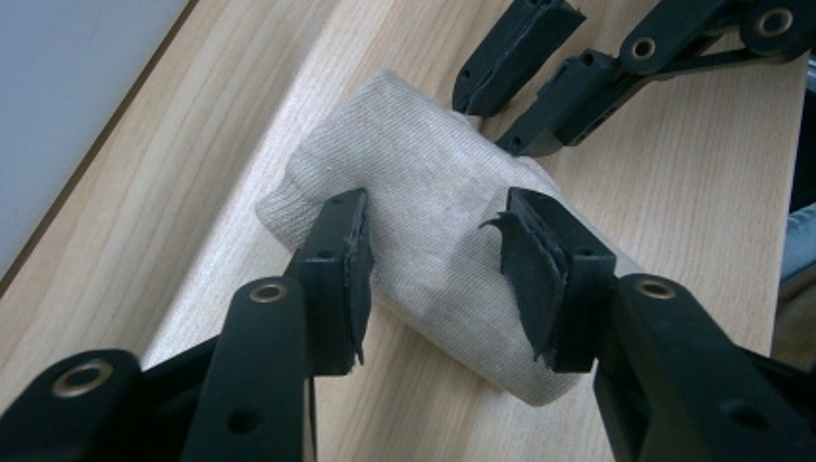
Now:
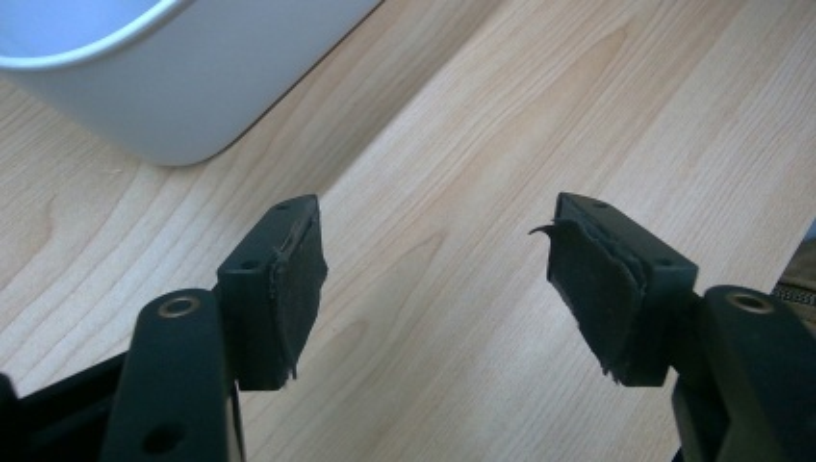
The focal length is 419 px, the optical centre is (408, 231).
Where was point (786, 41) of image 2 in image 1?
[643, 146]
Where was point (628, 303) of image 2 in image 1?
on the gripper
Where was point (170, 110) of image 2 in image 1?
out of view
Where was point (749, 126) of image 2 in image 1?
hidden
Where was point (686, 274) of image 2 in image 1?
on the gripper
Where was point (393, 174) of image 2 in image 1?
out of view
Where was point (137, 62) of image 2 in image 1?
out of view
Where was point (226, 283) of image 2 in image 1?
on the gripper
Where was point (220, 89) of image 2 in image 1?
out of view
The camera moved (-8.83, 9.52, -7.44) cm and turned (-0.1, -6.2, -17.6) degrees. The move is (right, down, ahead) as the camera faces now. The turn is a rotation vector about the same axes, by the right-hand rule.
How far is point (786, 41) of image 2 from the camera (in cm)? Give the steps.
Same point in image 1: (643, 146)
Lens distortion: small
With the camera's turn undone = (643, 146) rotated by (0.1, 6.2, 17.6) degrees = (723, 227)
Disparity in y = 227 - 41 = 186 px
Pixels from centre = 227 - 231 = -4 px
Depth = (focal length * move down - pixels from centre * move ahead) / disparity = (419 * 9.52 - (-4) * (-7.44)) / 186 = (3988.88 - 29.76) / 186 = 3959.12 / 186 = 21.3 cm
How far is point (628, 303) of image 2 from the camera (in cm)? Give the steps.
Same point in image 1: it moves with the camera, so can't triangulate
Depth by eye ≈ 7.6 cm
